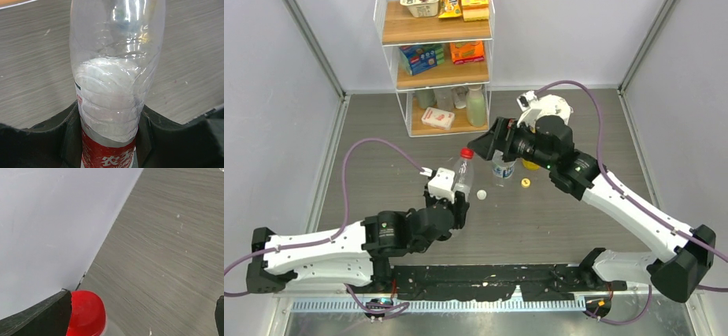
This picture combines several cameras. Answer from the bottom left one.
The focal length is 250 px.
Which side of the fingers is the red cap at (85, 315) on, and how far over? 0.034 metres to the left
